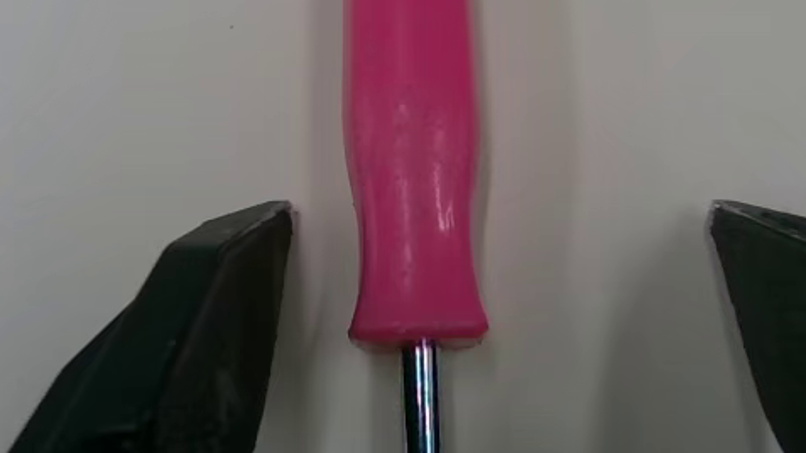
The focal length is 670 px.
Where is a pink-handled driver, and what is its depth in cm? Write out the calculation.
Pixel: (409, 90)
Opposite edges: (353, 197), (472, 194)
Size in pixels = sqrt((472 - 353)^2 + (197 - 194)^2) = 119 px
Physical size ≈ 1.7 cm
Distance = focal length * physical size / size in pixels = 670 * 1.7 / 119 = 9.6 cm
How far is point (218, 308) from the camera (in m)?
0.070
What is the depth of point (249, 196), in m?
0.108
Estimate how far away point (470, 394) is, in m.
0.097
